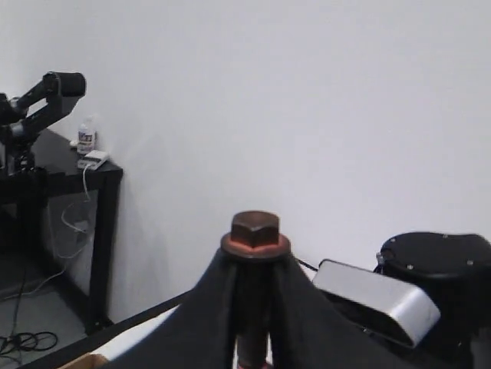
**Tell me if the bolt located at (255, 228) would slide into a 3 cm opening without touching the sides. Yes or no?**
Yes

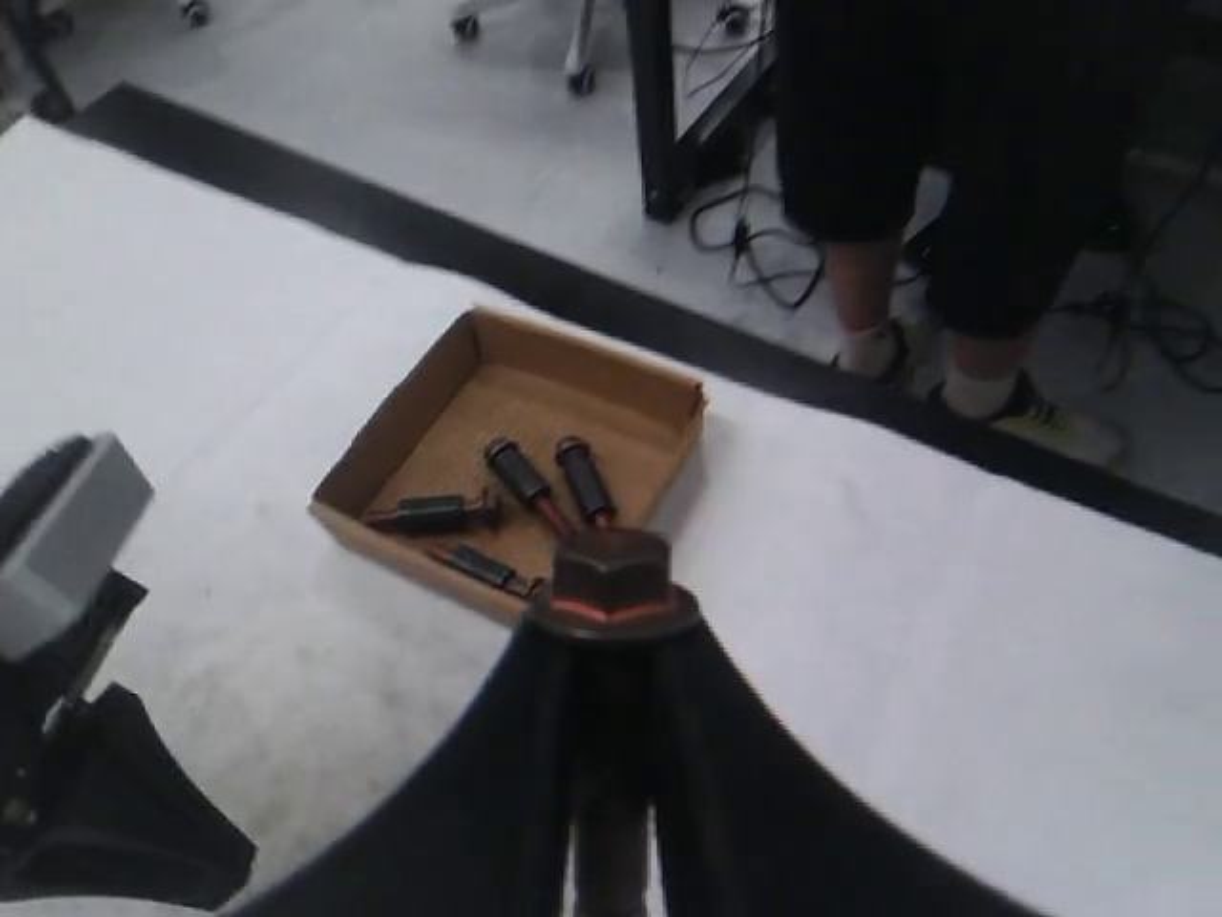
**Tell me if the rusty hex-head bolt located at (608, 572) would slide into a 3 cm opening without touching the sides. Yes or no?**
Yes

